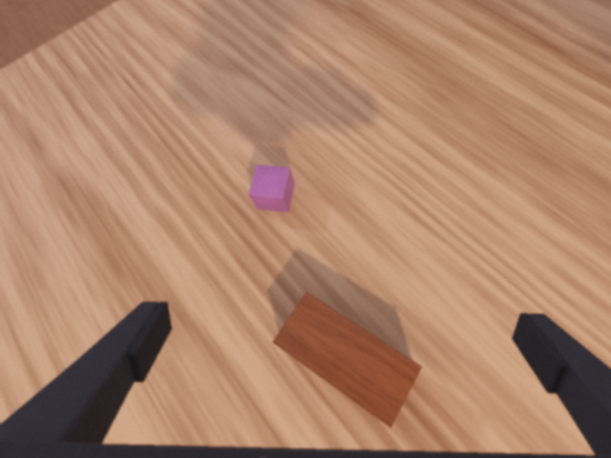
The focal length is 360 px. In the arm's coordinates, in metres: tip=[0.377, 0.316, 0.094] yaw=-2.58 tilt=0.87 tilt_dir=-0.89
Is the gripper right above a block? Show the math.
Block: at (348, 357)
Where the gripper would land if lowered vertically: (352, 350)
Error right in the picture ≈ -0.003 m
Error up in the picture ≈ -0.004 m
Picture right, in the arm's axes = (cos(yaw), sin(yaw)) = (cos(-2.58), sin(-2.58)) = (-0.846, -0.533)
Picture up, in the arm's axes = (-sin(yaw), cos(yaw)) = (0.533, -0.846)
Move = error right × picture right + error up × picture up = -0.003 × (-0.846, -0.533) + (-0.004) × (0.533, -0.846) = (0.000, 0.005) m
New position = tip + move = (0.377, 0.316) + (0.000, 0.005) = (0.377, 0.321) m
Length of the move = √(0.000² + 0.005²) = 0.005 m
Lined up (within 0.02 m)? 0.005 < 0.02, so yes
